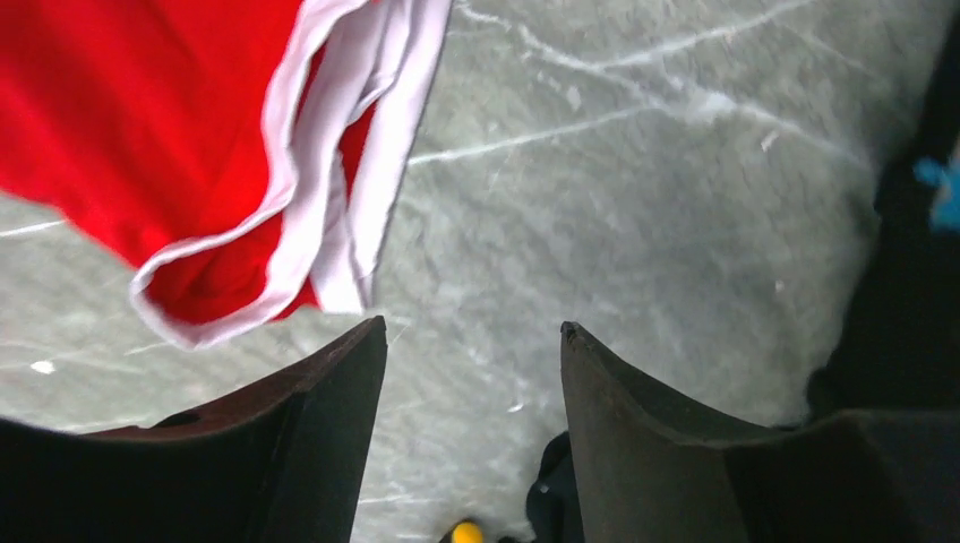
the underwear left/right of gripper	left
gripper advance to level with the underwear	8.3 cm
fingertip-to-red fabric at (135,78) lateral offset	left: 12.6 cm
